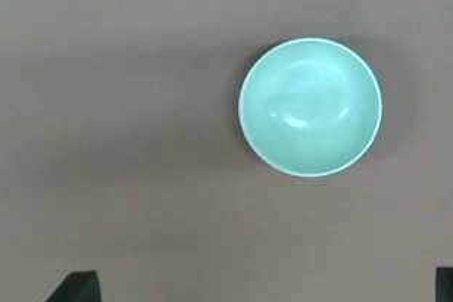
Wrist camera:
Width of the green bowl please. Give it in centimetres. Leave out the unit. 13.9
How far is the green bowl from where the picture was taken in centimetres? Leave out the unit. 58.7
